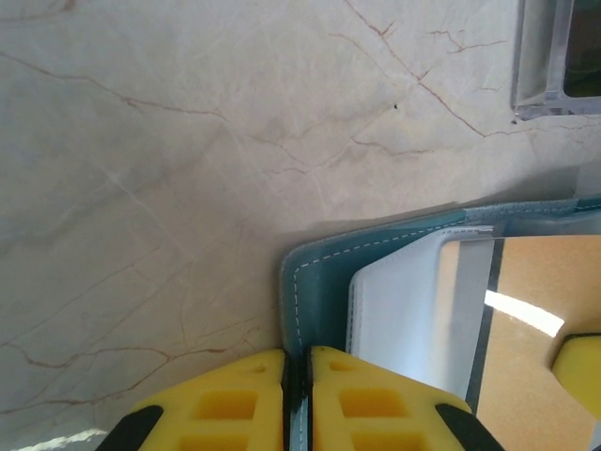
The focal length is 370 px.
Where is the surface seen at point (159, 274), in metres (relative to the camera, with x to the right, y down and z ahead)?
(-0.026, 0.009, 0.070)

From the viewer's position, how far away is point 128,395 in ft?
0.246

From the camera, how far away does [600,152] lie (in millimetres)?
135

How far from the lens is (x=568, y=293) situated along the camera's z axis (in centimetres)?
11.9

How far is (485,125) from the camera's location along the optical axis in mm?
100

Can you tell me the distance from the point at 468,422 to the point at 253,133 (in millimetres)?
61

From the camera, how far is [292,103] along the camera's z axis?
71mm

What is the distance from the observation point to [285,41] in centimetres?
6.7

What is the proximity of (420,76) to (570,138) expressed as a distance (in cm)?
7.4

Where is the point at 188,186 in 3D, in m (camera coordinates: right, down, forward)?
(-0.019, -0.007, 0.067)

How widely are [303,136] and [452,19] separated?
45mm

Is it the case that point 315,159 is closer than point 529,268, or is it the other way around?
point 315,159

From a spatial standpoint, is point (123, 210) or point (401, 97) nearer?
point (123, 210)

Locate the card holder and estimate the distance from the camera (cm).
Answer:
[315, 282], 8.5 cm

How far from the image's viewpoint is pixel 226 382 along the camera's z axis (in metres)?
0.070

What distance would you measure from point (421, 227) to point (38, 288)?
0.278 feet

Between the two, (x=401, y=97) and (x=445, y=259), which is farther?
(x=445, y=259)

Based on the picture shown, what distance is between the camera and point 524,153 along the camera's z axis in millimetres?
113
